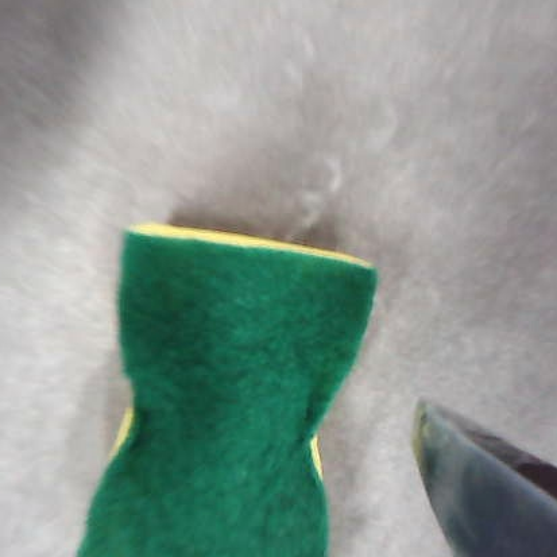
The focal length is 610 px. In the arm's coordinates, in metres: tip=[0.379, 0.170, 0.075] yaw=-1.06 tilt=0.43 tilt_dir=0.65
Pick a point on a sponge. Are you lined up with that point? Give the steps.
Sponge: at (243, 327)
Spot straight below the gripper: (209, 402)
Gap right in the image ≈ 0.009 m
Gap up in the image ≈ 0.020 m
Image right, in the arm's axes = (cos(yaw), sin(yaw)) = (cos(-1.06), sin(-1.06)) = (0.489, -0.872)
Image up, in the arm's axes = (-sin(yaw), cos(yaw)) = (0.872, 0.489)
Move = gap right × image right + gap up × image up = 0.009 × (0.489, -0.872) + 0.020 × (0.872, 0.489) = (0.022, 0.002) m
New position = tip + move = (0.379, 0.170) + (0.022, 0.002) = (0.401, 0.172) m
Length of the move = √(0.022² + 0.002²) = 0.022 m
Lined up (within 0.02 m)? 0.022 ≥ 0.02, so no
